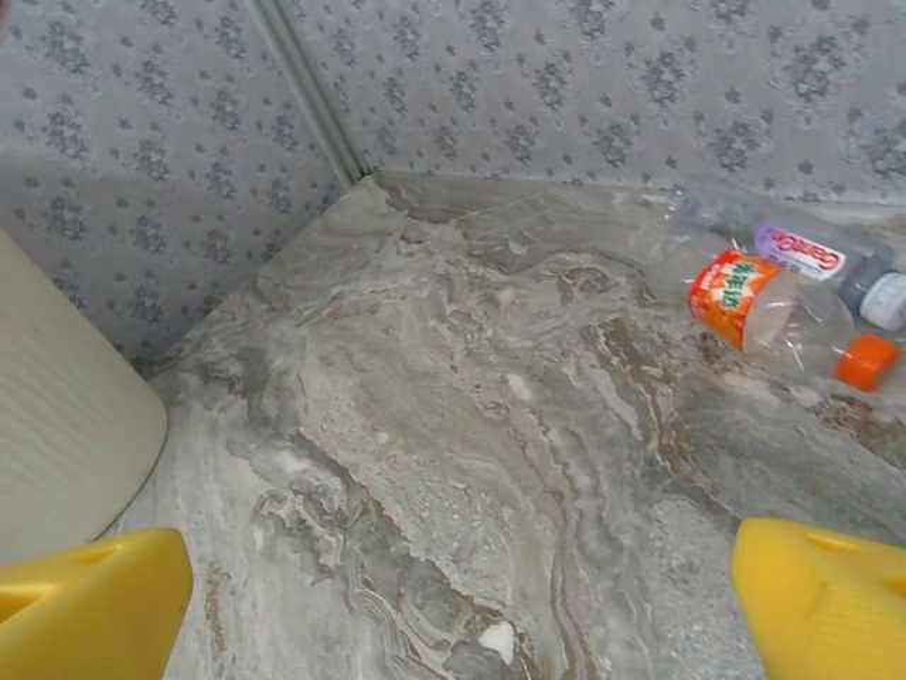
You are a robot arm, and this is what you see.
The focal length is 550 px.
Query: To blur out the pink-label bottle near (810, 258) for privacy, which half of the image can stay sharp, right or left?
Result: Left.
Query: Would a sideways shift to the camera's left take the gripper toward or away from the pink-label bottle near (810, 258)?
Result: Away from.
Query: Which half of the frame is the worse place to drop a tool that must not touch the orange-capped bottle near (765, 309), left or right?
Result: Right.
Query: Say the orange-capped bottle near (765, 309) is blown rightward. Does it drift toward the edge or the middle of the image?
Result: The edge.
